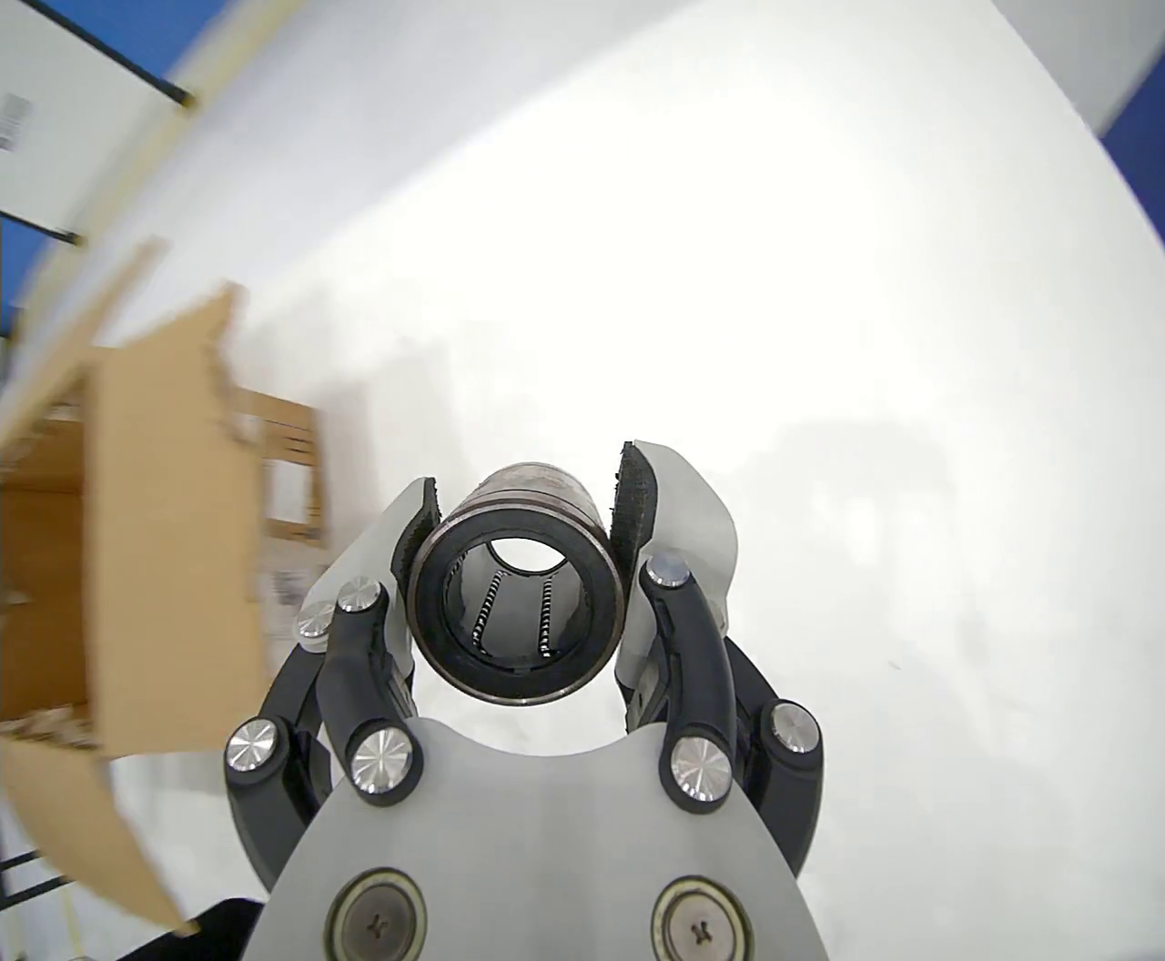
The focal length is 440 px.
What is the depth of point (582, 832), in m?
0.05
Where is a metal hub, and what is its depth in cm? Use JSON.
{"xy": [252, 745], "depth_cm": 6.2}
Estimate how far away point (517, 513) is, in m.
0.09
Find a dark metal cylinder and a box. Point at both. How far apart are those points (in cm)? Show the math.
Dark metal cylinder: at (503, 632), depth ≈ 10.6 cm
Box: at (143, 555), depth ≈ 20.2 cm
Difference across the image ≈ 18.5 cm
Depth difference = 20.2 - 10.6 = 9.6 cm
Total distance = √(difference across the image² + depth difference²) = √(18.5² + 9.6²) = 20.8 cm
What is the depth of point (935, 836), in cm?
18.5
